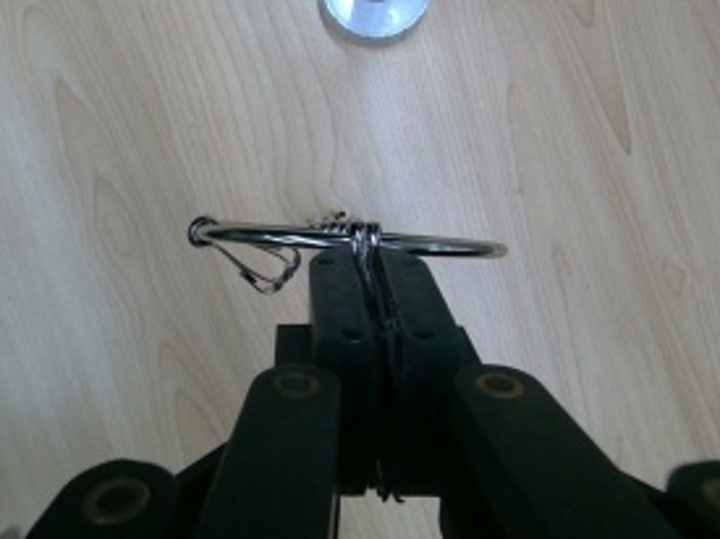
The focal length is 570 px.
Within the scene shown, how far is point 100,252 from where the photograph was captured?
0.298 m

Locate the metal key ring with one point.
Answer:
(441,247)

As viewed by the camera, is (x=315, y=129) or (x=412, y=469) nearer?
(x=412, y=469)

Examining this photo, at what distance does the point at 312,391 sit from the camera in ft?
0.233

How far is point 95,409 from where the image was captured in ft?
1.001

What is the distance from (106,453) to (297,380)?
285 mm

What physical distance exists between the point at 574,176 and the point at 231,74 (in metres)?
0.194

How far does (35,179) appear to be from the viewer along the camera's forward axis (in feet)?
0.955

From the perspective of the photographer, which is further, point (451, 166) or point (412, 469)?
point (451, 166)

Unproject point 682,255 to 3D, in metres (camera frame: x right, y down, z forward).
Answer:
(0.178, -0.008, 0.330)

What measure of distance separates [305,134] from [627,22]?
7.23 inches

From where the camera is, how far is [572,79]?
314 mm

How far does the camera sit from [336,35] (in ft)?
0.984

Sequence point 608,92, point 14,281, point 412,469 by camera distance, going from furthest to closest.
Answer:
point 608,92 → point 14,281 → point 412,469

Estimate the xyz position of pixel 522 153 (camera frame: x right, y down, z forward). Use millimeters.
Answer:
(87, -64, 316)

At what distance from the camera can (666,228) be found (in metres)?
0.328

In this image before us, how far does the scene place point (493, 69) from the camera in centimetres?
31.0

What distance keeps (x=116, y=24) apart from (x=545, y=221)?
0.255 meters
